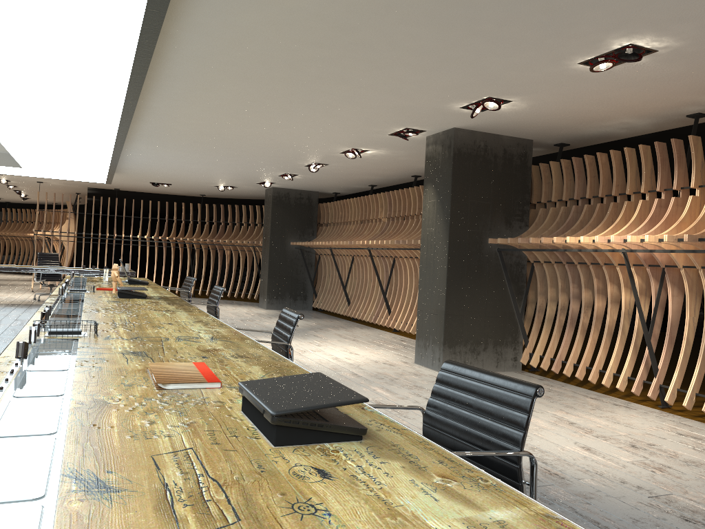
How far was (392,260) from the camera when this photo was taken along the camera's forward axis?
10.9 meters

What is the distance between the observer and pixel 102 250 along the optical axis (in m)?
30.8

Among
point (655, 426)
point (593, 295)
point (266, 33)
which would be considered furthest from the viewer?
point (593, 295)

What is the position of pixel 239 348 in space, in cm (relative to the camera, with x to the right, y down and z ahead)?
(-55, 46, 298)

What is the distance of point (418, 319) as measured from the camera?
7.41 metres

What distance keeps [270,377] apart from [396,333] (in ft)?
27.4

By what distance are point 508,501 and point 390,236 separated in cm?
951

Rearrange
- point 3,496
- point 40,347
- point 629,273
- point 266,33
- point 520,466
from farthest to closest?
point 629,273 → point 266,33 → point 40,347 → point 520,466 → point 3,496

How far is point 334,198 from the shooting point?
14311 mm

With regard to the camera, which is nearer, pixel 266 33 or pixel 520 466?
pixel 520 466

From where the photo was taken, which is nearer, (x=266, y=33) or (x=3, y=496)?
(x=3, y=496)

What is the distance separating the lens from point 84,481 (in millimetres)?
1194

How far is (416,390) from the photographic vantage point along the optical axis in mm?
5860

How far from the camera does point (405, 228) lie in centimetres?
1058

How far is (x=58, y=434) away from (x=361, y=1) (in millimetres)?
3051

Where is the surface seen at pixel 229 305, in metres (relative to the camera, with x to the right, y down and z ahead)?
(-2.89, 1.21, 14.35)

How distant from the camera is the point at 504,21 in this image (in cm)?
388

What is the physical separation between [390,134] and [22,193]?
1609cm

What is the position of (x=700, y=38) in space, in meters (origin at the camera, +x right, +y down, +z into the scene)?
(2.27, -1.40, 3.99)

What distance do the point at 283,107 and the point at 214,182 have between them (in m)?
7.58

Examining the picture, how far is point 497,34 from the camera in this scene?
4.10 meters

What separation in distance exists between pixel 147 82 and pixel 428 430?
472cm

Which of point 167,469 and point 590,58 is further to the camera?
point 590,58
